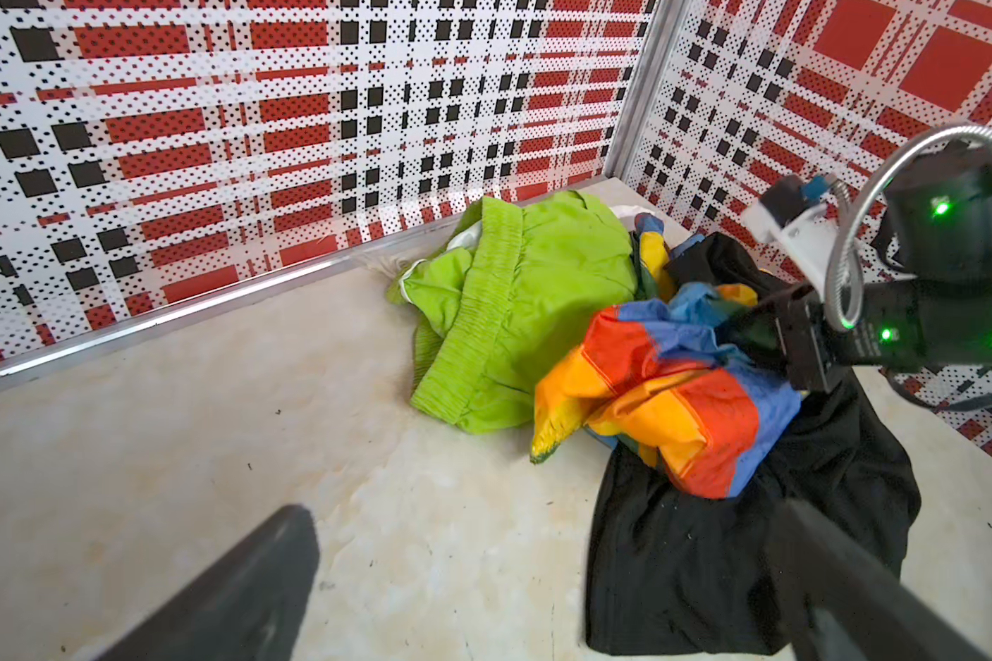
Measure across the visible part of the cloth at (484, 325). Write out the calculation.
Actual size ≈ 30.4 cm
Opposite edges: (416, 408), (592, 196)
Size in the image = √((592 − 416)² + (408 − 196)²) = 276 px
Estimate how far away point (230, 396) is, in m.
0.423
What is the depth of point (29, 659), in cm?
28.3
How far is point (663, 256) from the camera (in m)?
0.571
